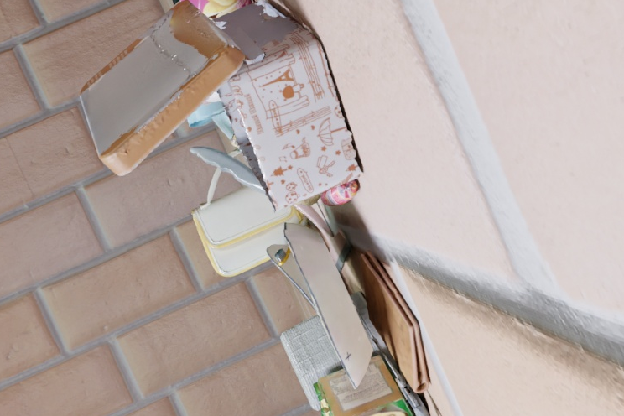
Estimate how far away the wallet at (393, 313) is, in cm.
74.2
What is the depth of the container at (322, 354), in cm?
93.8
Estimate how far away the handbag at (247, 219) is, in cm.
119.3
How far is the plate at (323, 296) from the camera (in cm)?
79.8
